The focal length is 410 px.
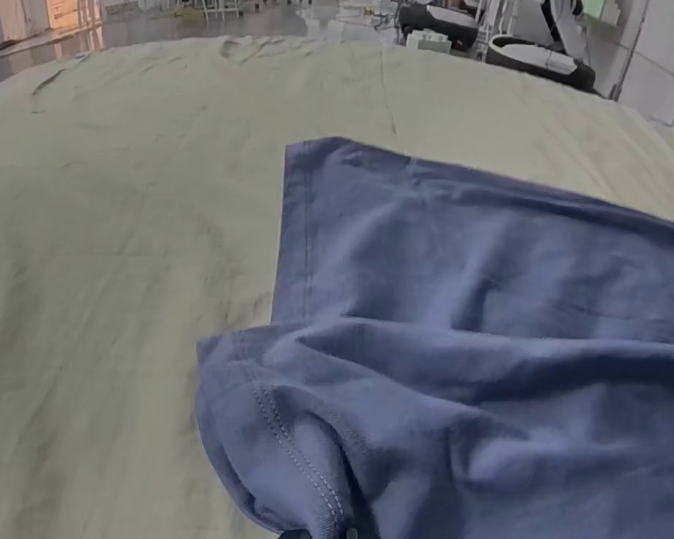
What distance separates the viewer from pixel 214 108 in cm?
42.9

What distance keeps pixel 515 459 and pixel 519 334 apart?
81mm

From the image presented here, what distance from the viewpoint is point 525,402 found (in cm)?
16.5

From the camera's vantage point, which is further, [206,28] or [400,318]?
[206,28]

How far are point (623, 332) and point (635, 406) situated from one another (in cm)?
6.4

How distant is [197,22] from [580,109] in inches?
186.72

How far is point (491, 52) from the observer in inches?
97.45

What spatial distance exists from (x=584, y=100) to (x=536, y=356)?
0.803 m

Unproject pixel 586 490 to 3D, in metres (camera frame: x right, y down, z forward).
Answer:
(0.104, 0.084, 0.132)

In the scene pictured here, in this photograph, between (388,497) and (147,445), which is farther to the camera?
(147,445)

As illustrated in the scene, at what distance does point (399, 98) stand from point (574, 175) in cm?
22.7

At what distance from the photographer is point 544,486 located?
0.131 meters

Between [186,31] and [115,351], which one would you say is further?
[186,31]

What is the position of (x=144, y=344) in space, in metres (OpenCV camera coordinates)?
(-0.094, 0.034, 0.186)

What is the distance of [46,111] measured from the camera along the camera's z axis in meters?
0.461

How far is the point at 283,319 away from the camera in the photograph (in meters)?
0.200

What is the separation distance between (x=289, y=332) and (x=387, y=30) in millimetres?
4522

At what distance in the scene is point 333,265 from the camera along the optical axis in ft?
0.754

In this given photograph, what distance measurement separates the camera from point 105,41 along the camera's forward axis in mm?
3818

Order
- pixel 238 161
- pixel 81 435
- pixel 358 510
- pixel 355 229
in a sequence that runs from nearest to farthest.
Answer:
1. pixel 358 510
2. pixel 81 435
3. pixel 355 229
4. pixel 238 161

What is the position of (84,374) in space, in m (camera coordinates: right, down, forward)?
(-0.121, 0.045, 0.170)

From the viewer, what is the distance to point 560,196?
328 millimetres

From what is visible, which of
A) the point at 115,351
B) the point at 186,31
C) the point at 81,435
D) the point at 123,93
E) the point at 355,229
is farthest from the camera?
the point at 186,31
